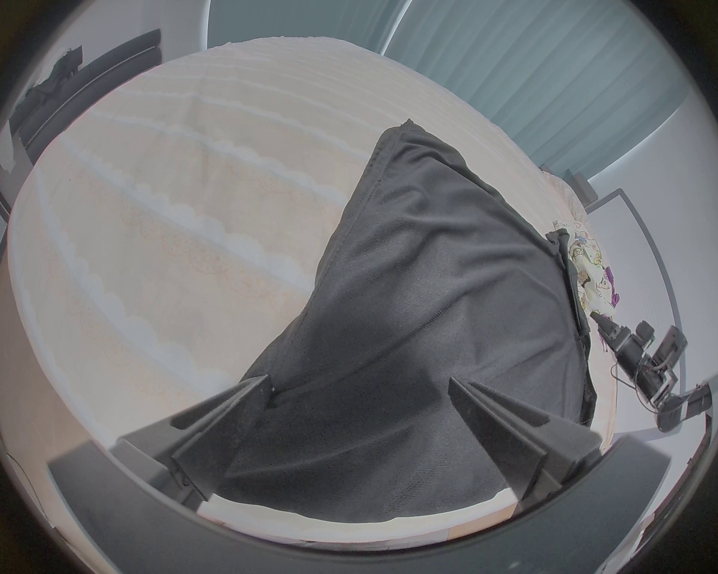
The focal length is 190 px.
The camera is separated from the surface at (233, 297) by 3.9 inches.
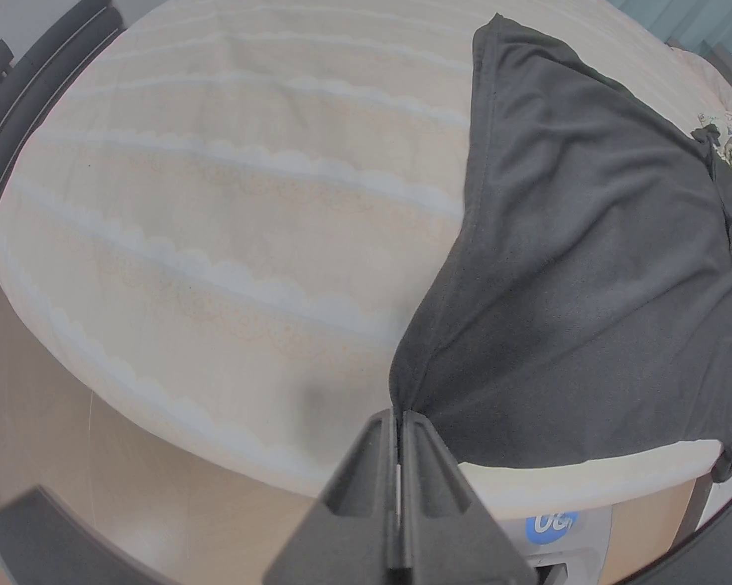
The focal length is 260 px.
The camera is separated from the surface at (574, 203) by 5.1 inches.
